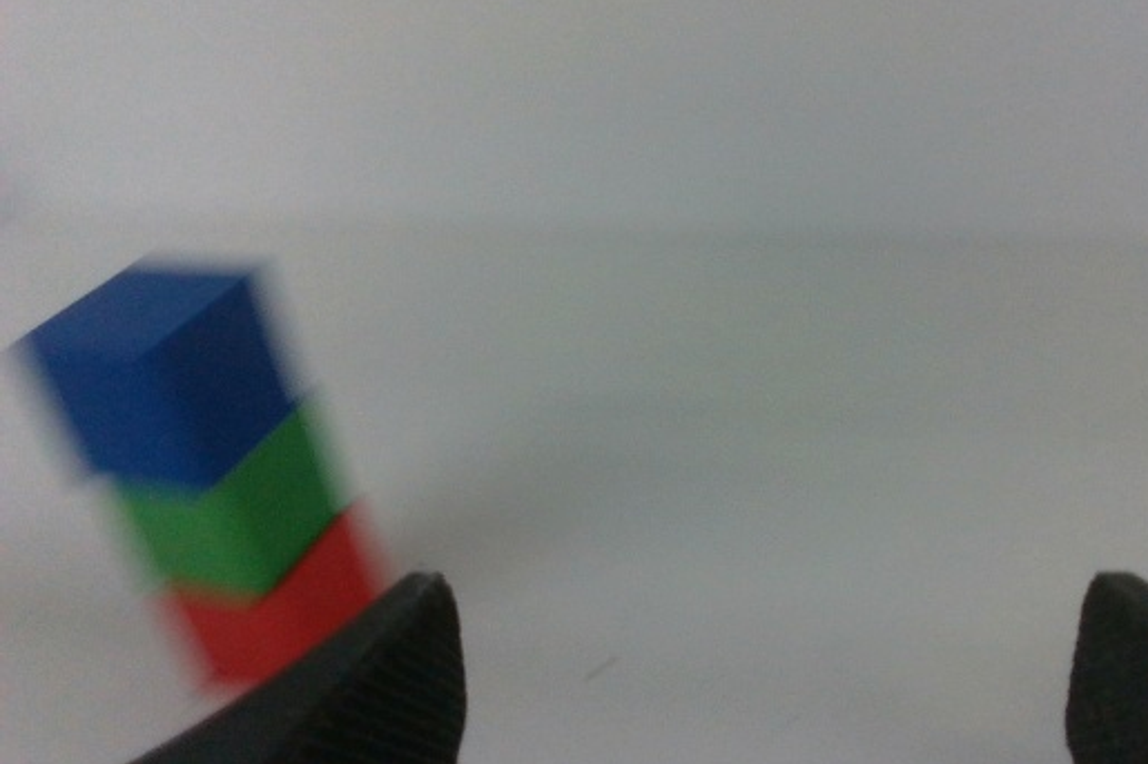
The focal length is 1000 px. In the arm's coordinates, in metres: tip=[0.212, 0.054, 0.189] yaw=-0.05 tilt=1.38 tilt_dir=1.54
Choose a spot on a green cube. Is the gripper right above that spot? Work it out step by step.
Green cube: pixel (226, 537)
Where the gripper would land: below the picture
Error right in the picture ≈ -0.176 m
Error up in the picture ≈ 0.167 m
Picture right, in the arm's axes = (cos(yaw), sin(yaw)) = (cos(-0.05), sin(-0.05)) = (0.999, -0.050)
Picture up, in the arm's axes = (-sin(yaw), cos(yaw)) = (0.050, 0.999)
Move = error right × picture right + error up × picture up = -0.176 × (0.999, -0.050) + 0.167 × (0.050, 0.999) = (-0.167, 0.176) m
New position = tip + move = (0.212, 0.054) + (-0.167, 0.176) = (0.045, 0.230) m
Distance to move = √((-0.167)² + 0.176²) = 0.243 m
Lined up (within 0.02 m)? 0.243 ≥ 0.02, so no
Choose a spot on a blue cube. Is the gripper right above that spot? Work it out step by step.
Blue cube: pixel (157, 361)
Where the gripper would land: below the picture
Error right in the picture ≈ -0.169 m
Error up in the picture ≈ 0.163 m
Picture right, in the arm's axes = (cos(yaw), sin(yaw)) = (cos(-0.05), sin(-0.05)) = (0.999, -0.050)
Picture up, in the arm's axes = (-sin(yaw), cos(yaw)) = (0.050, 0.999)
Move = error right × picture right + error up × picture up = -0.169 × (0.999, -0.050) + 0.163 × (0.050, 0.999) = (-0.161, 0.171) m
New position = tip + move = (0.212, 0.054) + (-0.161, 0.171) = (0.051, 0.225) m
Distance to move = √((-0.161)² + 0.171²) = 0.235 m
Lined up (within 0.02 m)? 0.235 ≥ 0.02, so no
